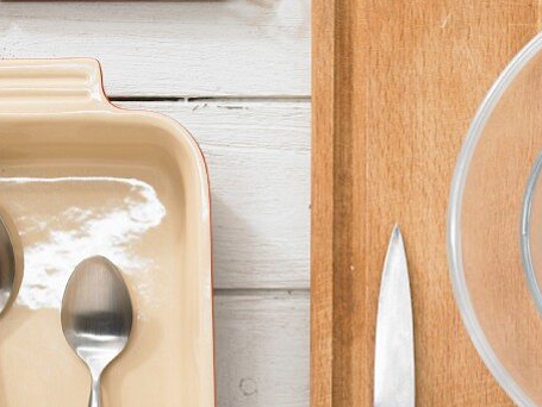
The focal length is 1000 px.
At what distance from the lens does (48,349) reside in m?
0.61

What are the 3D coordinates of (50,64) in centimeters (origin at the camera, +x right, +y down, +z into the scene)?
(-12, -8, 59)

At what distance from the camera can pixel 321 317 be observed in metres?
0.58

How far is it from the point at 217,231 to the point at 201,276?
0.07m

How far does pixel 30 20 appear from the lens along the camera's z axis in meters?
0.65

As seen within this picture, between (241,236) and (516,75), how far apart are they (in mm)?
199

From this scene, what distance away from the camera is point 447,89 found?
1.95 ft

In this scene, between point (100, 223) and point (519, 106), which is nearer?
point (519, 106)

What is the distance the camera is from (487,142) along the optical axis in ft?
1.71

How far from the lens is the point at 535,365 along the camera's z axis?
1.63 feet

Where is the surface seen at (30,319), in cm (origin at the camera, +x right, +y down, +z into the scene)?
(-14, 7, 62)

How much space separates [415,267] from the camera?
586 millimetres

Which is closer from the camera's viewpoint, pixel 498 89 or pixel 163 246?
pixel 498 89

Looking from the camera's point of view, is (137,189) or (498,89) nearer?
(498,89)

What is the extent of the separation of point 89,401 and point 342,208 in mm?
189

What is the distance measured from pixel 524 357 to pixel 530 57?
0.52 feet

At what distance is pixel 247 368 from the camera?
0.61 meters

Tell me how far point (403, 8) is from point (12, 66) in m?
0.23

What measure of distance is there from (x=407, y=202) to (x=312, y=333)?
0.31 feet

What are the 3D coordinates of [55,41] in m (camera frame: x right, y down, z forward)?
(-0.13, -0.10, 0.65)

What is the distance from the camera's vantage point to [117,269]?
611 mm
